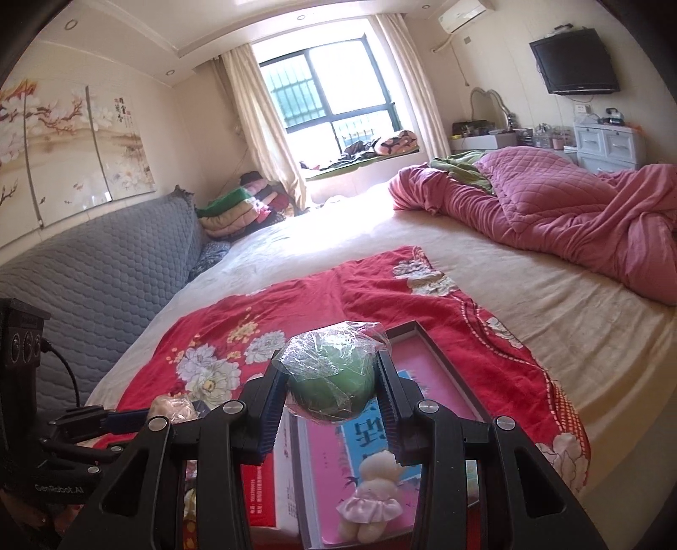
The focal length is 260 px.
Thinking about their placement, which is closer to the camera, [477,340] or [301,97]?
[477,340]

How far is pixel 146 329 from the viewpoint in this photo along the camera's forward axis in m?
0.906

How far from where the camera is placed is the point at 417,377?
13.79 inches

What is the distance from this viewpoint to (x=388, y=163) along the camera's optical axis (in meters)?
2.768

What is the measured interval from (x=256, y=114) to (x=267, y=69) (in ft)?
4.464

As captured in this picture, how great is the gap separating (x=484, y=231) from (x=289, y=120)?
3421 mm

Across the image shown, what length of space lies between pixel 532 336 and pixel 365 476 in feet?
1.056

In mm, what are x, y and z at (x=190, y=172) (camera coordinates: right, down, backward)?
(-1523, -1243, -2275)

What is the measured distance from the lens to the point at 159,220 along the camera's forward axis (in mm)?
1360

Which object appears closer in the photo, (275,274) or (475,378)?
(475,378)

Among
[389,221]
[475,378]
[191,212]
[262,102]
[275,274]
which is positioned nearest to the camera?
[475,378]

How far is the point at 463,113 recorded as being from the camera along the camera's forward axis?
97.18 inches

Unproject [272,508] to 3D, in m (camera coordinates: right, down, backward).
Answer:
(-0.055, 0.198, -0.170)

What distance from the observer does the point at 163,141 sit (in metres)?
1.817

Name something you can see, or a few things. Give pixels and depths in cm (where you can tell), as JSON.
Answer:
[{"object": "green ball", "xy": [334, 381], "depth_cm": 9.2}, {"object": "small plush doll", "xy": [372, 495], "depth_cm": 18.5}, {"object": "pink quilt", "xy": [571, 212]}]

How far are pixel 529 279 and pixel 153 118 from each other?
2.924 m

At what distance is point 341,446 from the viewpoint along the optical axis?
291mm

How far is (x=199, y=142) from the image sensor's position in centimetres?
241.7
